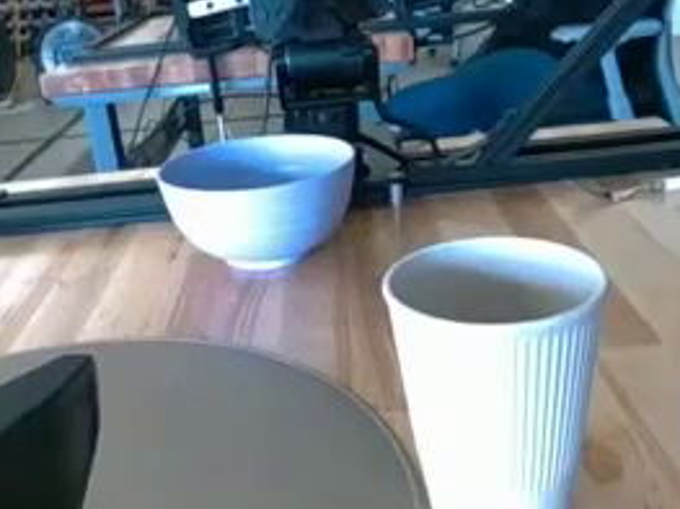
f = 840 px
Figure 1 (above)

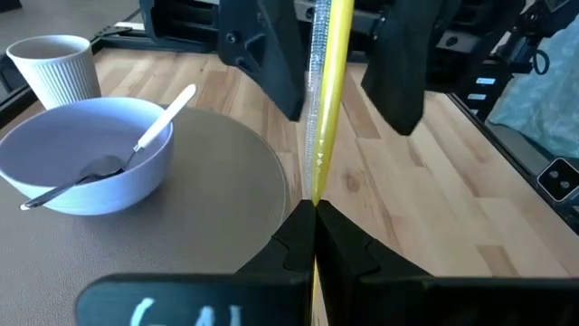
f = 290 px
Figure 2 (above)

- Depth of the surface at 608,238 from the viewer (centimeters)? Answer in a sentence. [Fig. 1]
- From the lens, the surface at 608,238 is about 64.2 cm away.
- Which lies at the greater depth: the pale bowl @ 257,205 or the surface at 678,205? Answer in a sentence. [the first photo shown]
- Out of the pale bowl @ 257,205 and the surface at 678,205, the one further from the camera is the surface at 678,205.
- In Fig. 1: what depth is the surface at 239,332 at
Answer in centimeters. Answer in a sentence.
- The depth of the surface at 239,332 is 54.8 cm.
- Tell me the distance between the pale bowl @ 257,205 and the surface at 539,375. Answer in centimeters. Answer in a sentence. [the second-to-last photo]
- As the crow flies, the pale bowl @ 257,205 to the surface at 539,375 is 33.6 cm.
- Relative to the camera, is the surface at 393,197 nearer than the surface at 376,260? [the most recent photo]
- No
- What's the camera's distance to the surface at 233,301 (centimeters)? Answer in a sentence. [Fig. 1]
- The distance from the camera to the surface at 233,301 is 59.9 cm.
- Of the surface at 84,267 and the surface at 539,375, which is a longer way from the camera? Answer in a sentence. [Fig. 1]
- Given the surface at 84,267 and the surface at 539,375, the farther one from the lens is the surface at 84,267.
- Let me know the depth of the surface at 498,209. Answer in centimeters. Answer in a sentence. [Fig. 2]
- Measured from the camera, the surface at 498,209 is 36.4 cm away.
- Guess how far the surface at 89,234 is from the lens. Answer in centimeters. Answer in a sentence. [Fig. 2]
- Relative to the camera, the surface at 89,234 sits at a depth of 28.7 cm.
